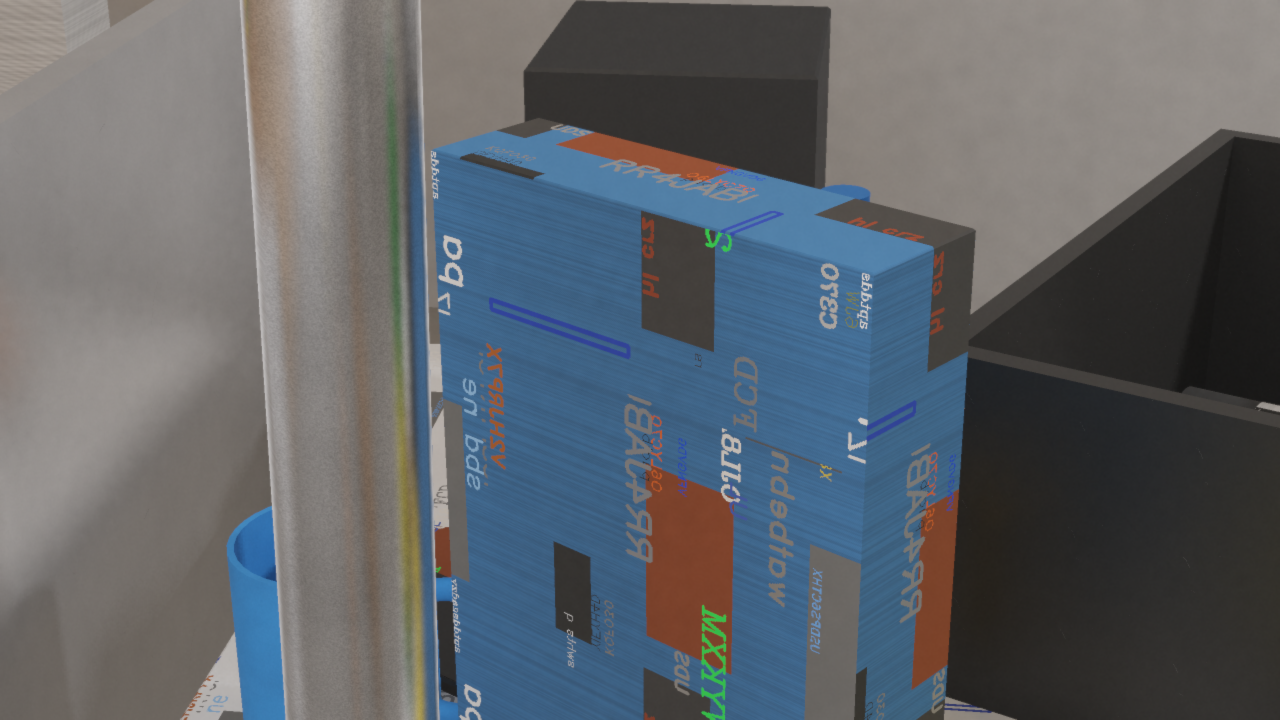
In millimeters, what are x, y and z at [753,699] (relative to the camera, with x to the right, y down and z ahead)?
(40, 119, 683)

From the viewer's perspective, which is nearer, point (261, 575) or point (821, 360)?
point (821, 360)

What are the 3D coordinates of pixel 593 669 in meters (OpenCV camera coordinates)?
(-0.018, 0.117, 0.739)

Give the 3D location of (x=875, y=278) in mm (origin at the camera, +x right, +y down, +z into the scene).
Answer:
(71, -25, 592)

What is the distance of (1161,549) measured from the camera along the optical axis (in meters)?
0.815

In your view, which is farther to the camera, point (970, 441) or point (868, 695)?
point (970, 441)

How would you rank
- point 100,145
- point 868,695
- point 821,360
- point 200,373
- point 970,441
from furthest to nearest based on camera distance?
point 200,373, point 100,145, point 970,441, point 868,695, point 821,360

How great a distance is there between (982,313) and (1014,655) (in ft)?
0.505

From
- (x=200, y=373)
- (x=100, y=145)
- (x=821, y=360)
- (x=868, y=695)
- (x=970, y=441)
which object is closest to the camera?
(x=821, y=360)

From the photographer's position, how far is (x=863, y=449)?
0.615m

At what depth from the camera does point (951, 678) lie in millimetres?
896

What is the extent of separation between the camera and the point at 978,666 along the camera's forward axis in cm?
88.6

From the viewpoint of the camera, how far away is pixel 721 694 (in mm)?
694

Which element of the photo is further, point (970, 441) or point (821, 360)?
point (970, 441)

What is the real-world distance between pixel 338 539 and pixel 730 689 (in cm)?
21.3

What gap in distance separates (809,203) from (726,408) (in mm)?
74

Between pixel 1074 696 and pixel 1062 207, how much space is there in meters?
2.461

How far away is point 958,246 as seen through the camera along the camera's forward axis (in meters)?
0.624

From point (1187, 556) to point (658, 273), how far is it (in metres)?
0.292

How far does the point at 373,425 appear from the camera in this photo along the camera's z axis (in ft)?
1.680

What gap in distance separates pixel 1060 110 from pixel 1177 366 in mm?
2110

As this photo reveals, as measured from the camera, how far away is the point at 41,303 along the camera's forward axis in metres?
0.872

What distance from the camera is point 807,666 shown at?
66.0 cm
